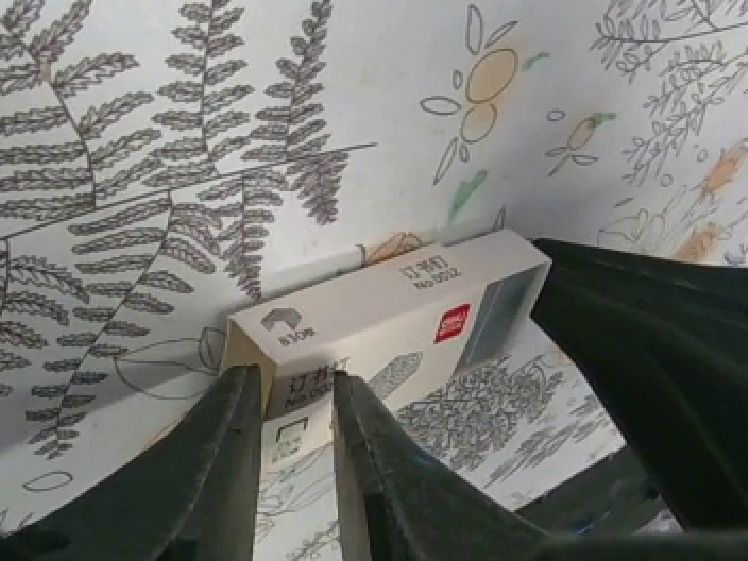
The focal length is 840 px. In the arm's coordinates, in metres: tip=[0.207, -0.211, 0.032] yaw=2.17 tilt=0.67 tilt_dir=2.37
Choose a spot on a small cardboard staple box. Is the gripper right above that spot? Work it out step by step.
Small cardboard staple box: pixel (409, 321)
Going straight down, the gripper lands at: (296, 389)
Offset right in the picture ≈ 0.026 m
Offset up in the picture ≈ 0.001 m
Picture right, in the arm's axes = (cos(yaw), sin(yaw)) = (cos(2.17), sin(2.17)) = (-0.564, 0.826)
Picture up, in the arm's axes = (-sin(yaw), cos(yaw)) = (-0.826, -0.564)
Move = offset right × picture right + offset up × picture up = 0.026 × (-0.564, 0.826) + 0.001 × (-0.826, -0.564) = (-0.015, 0.021) m
Target = tip + move = (0.207, -0.211) + (-0.015, 0.021) = (0.192, -0.190) m
Length of the move = √((-0.015)² + 0.021²) = 0.026 m
Lined up (within 0.02 m)? 0.026 ≥ 0.02, so no
